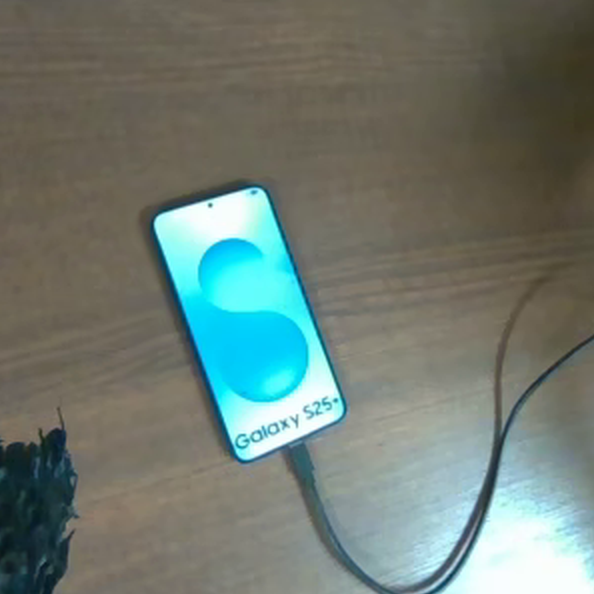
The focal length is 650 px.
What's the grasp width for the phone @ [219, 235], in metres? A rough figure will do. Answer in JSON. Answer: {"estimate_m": 0.08}
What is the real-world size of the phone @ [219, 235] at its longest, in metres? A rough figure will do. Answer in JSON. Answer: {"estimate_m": 0.16}
